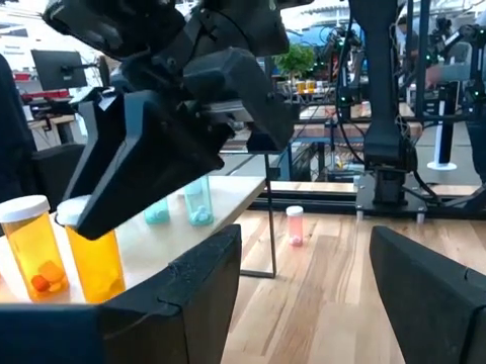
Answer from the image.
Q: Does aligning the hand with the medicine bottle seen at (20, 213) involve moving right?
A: no
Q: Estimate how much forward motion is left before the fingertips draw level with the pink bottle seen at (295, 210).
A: 38.3 cm
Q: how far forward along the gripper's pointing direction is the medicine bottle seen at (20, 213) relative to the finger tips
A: 7.2 cm
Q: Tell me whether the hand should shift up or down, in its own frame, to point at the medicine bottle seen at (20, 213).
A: down
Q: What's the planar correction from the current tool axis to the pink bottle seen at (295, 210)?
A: 0.8 cm right / 16.3 cm down
